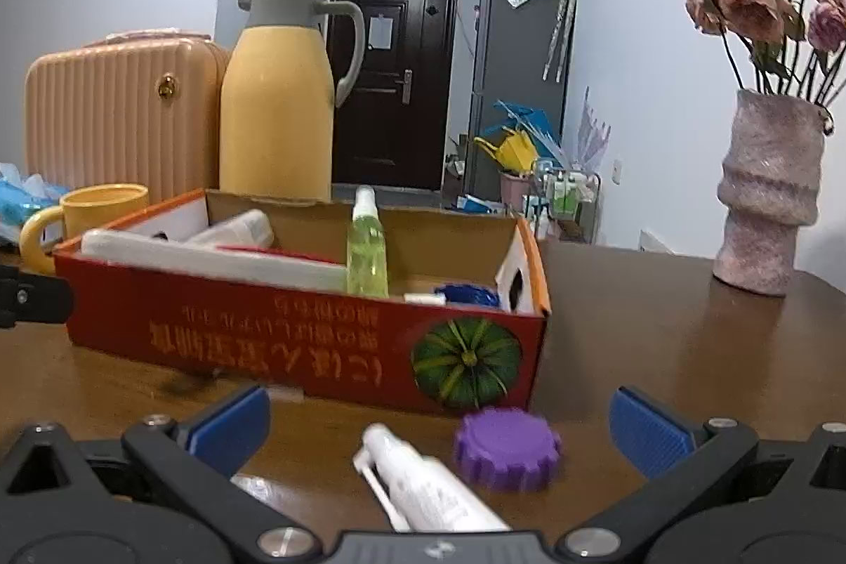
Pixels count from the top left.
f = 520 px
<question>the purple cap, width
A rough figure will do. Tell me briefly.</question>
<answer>Somewhere near 54 mm.</answer>
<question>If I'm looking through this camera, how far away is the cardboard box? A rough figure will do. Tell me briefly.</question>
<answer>Somewhere near 278 mm.</answer>
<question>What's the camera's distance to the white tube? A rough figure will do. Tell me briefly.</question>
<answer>Around 204 mm.</answer>
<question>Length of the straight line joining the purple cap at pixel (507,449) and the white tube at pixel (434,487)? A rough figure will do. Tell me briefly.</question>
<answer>About 51 mm apart.</answer>
